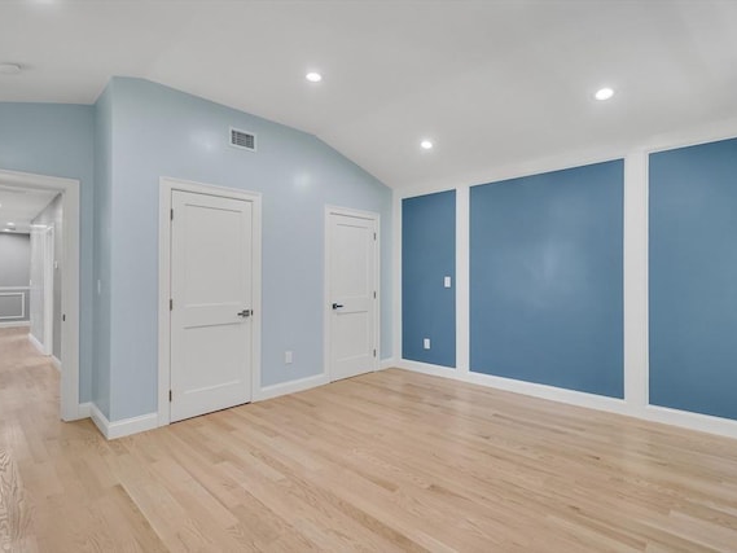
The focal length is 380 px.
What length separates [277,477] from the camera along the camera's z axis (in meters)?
2.54

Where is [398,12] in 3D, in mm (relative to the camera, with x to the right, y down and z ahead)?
(197, -1722, 2470)

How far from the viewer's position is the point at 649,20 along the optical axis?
2409mm

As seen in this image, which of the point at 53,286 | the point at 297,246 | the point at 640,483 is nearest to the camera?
the point at 640,483

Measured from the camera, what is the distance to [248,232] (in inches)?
158

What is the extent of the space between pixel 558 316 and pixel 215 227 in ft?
12.2

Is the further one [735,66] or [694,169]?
[694,169]

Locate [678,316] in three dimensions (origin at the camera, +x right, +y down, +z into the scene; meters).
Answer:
(2.82, 0.36, 3.38)

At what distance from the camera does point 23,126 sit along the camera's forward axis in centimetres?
336

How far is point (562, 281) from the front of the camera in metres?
4.08

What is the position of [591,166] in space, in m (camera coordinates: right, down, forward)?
(2.32, -1.15, 3.89)

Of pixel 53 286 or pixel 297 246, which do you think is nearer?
pixel 297 246

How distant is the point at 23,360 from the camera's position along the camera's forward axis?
6076 millimetres

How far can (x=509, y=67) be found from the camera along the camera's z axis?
3071 millimetres

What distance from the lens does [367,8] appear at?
8.01 feet

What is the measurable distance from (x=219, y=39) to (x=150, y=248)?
1.79 meters

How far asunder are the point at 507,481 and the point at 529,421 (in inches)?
47.3

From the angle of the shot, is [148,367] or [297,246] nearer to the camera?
[148,367]

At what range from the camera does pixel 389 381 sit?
16.2 feet

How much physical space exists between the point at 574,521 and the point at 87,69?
4502 millimetres

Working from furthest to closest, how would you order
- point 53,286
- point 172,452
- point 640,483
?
point 53,286 > point 172,452 > point 640,483

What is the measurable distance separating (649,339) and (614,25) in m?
2.70

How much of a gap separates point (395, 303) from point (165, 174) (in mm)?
3458
